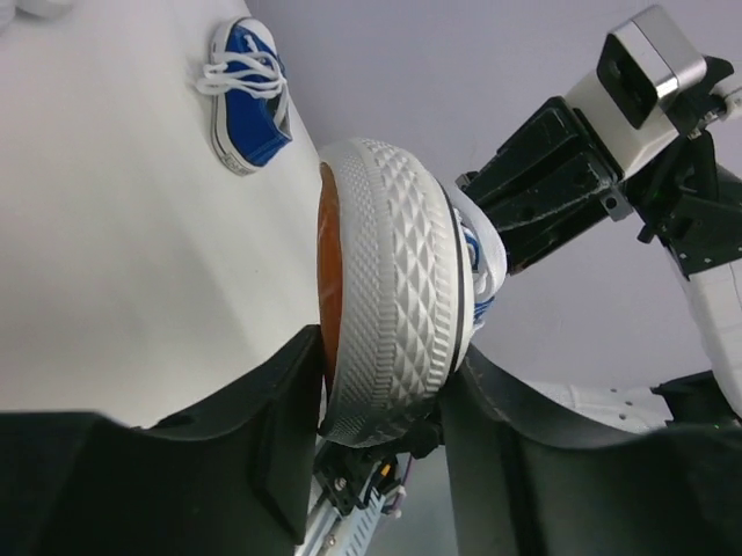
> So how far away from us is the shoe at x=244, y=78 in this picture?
Approximately 19.9 inches.
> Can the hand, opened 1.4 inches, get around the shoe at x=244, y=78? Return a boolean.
False
